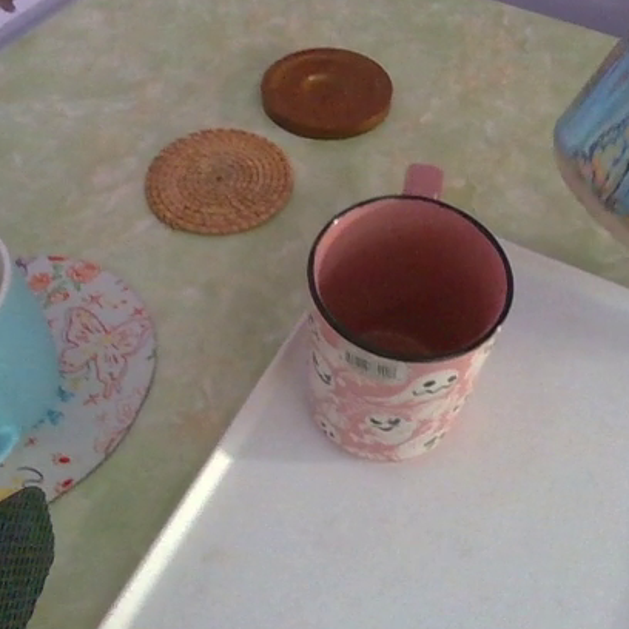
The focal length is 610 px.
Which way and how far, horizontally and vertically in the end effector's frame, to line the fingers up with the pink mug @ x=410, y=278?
4 cm to the right, 7 cm down
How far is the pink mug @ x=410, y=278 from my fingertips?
23 cm
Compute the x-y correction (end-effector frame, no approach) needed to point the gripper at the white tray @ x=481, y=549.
7 cm to the right, 19 cm down
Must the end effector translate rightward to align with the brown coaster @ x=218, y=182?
No
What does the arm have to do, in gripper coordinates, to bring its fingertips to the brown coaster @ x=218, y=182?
9 cm to the left, 7 cm down, 35 cm forward
